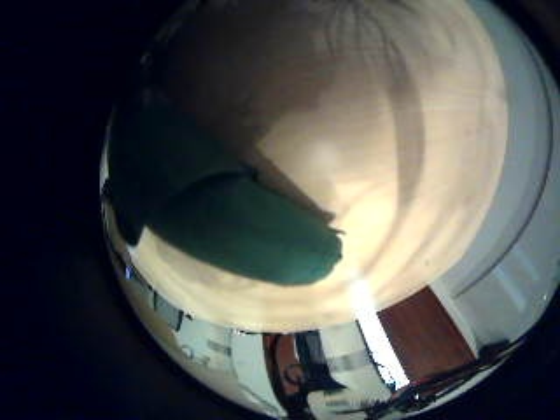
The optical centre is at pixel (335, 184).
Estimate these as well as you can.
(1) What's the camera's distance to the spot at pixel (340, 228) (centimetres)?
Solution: 5.5
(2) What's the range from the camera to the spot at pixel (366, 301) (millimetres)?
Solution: 119
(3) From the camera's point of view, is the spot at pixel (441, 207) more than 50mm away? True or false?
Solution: True
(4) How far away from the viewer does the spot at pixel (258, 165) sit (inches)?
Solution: 1.5
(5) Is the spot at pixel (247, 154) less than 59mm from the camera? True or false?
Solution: True
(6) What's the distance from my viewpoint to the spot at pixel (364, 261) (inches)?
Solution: 2.9
